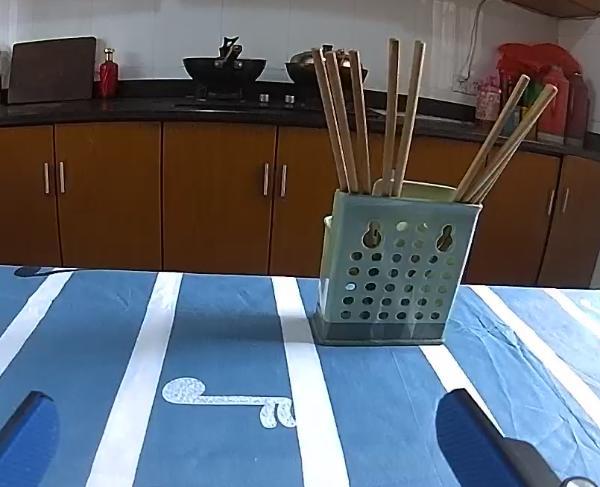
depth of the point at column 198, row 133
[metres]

It's about 1.447 metres away.

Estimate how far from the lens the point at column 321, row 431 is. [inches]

Estimated at 11.9 inches.

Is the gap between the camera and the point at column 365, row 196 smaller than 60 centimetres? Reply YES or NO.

YES

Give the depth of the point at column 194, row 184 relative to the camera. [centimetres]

150.3 centimetres from the camera.

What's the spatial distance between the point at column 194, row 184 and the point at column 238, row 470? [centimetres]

Estimated: 133.0 centimetres.

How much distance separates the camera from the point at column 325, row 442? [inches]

Looks like 11.5 inches.

